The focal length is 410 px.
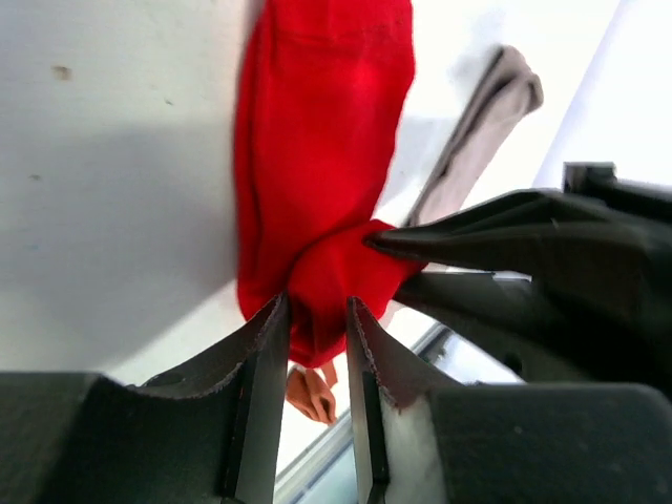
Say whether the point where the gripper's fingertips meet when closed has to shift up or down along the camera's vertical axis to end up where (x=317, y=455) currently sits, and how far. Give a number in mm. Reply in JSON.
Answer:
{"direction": "down", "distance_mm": 164}

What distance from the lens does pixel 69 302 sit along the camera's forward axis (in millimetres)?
109

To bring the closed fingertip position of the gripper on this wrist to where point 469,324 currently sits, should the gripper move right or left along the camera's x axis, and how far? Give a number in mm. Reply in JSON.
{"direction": "right", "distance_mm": 57}

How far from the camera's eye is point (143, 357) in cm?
14.0

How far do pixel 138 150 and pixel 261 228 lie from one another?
0.178 feet

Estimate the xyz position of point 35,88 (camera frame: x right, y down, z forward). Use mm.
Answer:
(-59, -33, 81)

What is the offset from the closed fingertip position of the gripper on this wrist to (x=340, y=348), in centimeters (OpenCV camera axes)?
(0.8, 2.0, 1.8)

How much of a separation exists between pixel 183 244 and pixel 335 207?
6.5 centimetres

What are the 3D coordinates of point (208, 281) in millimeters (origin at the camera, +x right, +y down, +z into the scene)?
(-46, 10, 149)

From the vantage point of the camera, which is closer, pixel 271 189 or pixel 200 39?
pixel 200 39

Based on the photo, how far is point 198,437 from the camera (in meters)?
0.053

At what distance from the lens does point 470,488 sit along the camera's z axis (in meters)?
0.029

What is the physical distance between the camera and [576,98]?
1.810 feet

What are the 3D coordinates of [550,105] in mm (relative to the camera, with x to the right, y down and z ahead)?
(243, -167, 457)

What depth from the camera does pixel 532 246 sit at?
0.129 meters

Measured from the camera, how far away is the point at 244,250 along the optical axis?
0.151 metres

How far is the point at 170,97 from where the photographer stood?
104 millimetres

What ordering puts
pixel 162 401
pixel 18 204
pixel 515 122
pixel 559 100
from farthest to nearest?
pixel 559 100 → pixel 515 122 → pixel 18 204 → pixel 162 401

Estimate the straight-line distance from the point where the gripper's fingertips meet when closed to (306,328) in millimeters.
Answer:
17

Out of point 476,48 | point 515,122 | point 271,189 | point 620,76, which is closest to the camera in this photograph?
point 271,189

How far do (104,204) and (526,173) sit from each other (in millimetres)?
534

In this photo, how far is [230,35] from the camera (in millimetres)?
109

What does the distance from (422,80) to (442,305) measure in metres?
0.113

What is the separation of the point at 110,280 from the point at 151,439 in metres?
0.082

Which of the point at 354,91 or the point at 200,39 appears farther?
the point at 354,91

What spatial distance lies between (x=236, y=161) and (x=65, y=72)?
0.052 meters

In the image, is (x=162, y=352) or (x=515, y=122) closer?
(x=162, y=352)
